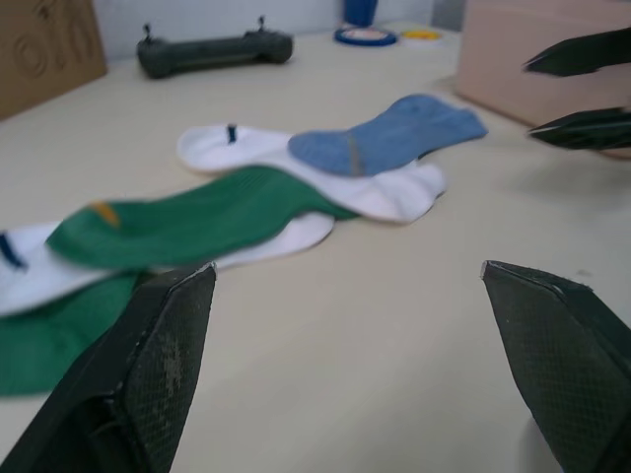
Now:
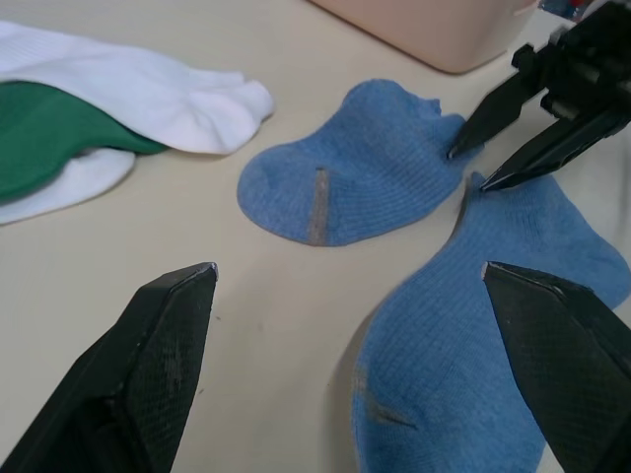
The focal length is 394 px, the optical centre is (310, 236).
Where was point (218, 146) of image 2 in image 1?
[399, 214]
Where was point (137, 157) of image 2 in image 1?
[336, 221]
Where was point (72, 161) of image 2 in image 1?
[293, 220]
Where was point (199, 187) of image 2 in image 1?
[385, 248]
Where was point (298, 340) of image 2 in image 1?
[485, 386]
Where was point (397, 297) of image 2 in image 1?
hidden
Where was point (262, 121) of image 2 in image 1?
[436, 197]
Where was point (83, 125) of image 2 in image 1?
[299, 195]
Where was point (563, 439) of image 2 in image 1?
on the gripper
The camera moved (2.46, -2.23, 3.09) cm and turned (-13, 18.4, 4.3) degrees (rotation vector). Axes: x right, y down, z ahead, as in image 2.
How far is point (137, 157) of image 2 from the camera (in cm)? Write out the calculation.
Match in image 1: (336, 221)
Lens distortion: small
With the camera's turn undone = (336, 221) rotated by (13, -18.4, -4.3) degrees = (200, 129)
Parallax in x = 200 − 137 = 63 px
Pixels from centre = 200 − 310 = -110 px
Depth = (focal length × move right − pixels from centre × move ahead) ÷ parallax = (394 × 2.46 − (-110) × 3.09) ÷ 63 = (969.24 − (-339.9)) ÷ 63 = 1309.14 ÷ 63 = 20.8 cm
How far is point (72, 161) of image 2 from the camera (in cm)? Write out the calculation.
Match in image 1: (293, 220)
Lens distortion: small
With the camera's turn undone = (293, 220) rotated by (13, -18.4, -4.3) degrees = (151, 129)
Parallax in x = 151 − 72 = 79 px
Pixels from centre = 151 − 310 = -159 px
Depth = (focal length × move right − pixels from centre × move ahead) ÷ parallax = (394 × 2.46 − (-159) × 3.09) ÷ 79 = (969.24 − (-491.31)) ÷ 79 = 1460.55 ÷ 79 = 18.5 cm
